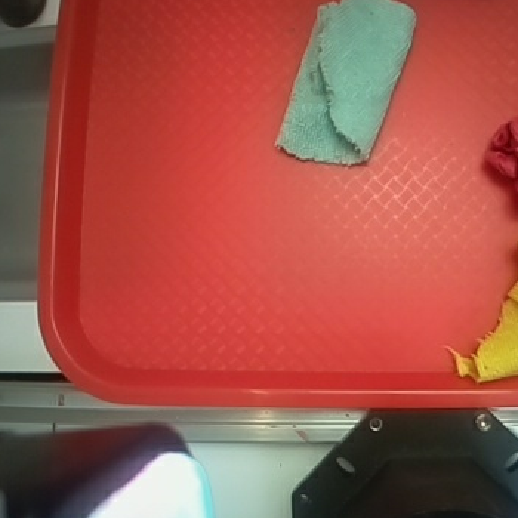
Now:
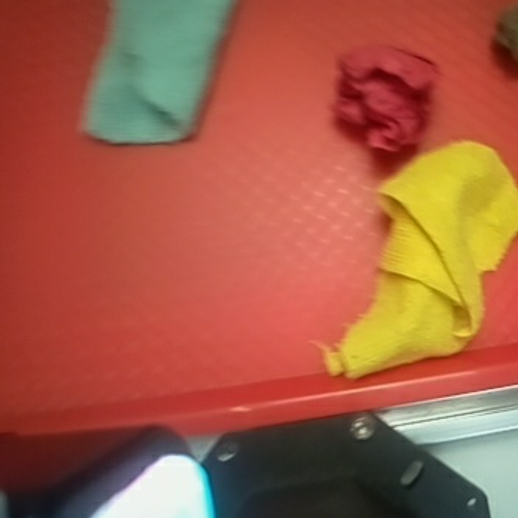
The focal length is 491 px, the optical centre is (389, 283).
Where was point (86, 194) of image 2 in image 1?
[273, 199]
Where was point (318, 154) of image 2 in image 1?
[468, 193]
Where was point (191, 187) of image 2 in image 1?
[361, 206]
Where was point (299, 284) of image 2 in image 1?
[440, 299]
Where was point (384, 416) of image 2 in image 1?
[496, 414]
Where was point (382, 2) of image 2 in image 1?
out of view
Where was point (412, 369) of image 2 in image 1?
out of view
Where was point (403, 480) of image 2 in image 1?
[506, 465]
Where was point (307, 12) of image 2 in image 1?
[472, 66]
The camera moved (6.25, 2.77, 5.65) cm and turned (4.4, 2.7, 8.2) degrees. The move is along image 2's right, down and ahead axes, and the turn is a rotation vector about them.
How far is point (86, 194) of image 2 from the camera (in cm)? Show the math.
Same point in image 1: (273, 199)
Lens distortion: too large to triangulate
Depth ~ 23.7 cm
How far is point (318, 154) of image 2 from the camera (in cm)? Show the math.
Same point in image 1: (468, 193)
Lens distortion: small
Corrected for the turn = (468, 193) rotated by (-4.4, -2.7, -8.2) degrees = (433, 223)
Disparity in x = 433 - 318 = 115 px
Pixels from centre = 433 - 389 = 44 px
Depth = (focal length * move right - pixels from centre * move ahead) / disparity = (491 * 6.25 - 44 * 5.65) / 115 = (3068.75 - 248.6) / 115 = 2820.15 / 115 = 24.5 cm
